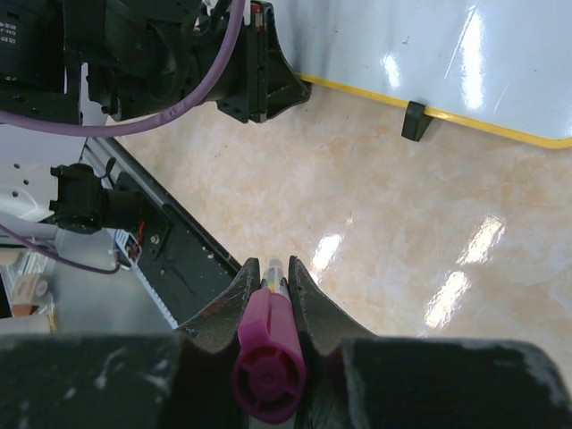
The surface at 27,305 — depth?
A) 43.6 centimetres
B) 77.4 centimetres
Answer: B)
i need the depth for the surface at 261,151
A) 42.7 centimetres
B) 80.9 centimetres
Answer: A)
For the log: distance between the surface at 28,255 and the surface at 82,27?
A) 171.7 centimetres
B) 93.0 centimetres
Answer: B)
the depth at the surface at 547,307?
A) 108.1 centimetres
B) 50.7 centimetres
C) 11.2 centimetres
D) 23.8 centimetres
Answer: D)
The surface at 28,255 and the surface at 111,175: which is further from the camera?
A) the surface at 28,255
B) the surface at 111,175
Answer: A)
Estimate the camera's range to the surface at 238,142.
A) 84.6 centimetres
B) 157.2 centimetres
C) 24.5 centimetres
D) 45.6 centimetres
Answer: D)
